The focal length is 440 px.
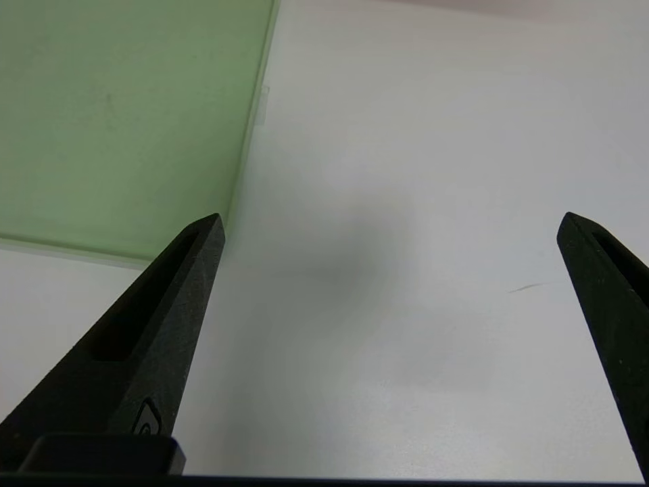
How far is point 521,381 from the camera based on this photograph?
0.890ft

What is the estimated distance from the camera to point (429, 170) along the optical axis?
30.5 centimetres

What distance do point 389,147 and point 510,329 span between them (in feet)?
0.49

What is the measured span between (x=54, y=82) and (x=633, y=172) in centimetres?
42.1

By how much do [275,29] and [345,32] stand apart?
0.05m

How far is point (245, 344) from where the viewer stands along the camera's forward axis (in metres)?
0.28

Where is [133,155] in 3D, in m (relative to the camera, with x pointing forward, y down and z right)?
(0.313, -0.061, -0.132)

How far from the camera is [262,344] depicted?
0.28 m

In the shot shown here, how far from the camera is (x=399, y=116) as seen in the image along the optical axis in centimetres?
31.5

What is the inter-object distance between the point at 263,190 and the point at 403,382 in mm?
158

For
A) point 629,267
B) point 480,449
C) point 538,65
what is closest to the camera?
point 629,267

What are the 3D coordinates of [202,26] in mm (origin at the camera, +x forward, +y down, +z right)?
(333, -162, -91)

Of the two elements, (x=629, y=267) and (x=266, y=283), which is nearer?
(x=629, y=267)

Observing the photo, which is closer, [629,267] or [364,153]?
[629,267]

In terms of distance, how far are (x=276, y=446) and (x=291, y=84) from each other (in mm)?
246

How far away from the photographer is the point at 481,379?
27.3 cm

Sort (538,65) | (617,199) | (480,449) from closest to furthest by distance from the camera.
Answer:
(480,449) → (617,199) → (538,65)

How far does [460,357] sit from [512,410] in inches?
1.78

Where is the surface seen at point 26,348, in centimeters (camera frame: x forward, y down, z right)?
(28.8, 6.7, -18.8)

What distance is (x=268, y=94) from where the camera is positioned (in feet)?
1.05

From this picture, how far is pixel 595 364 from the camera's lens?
0.890 ft

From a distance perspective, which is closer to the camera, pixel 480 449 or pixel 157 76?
pixel 480 449

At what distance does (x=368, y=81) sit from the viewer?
0.32 m
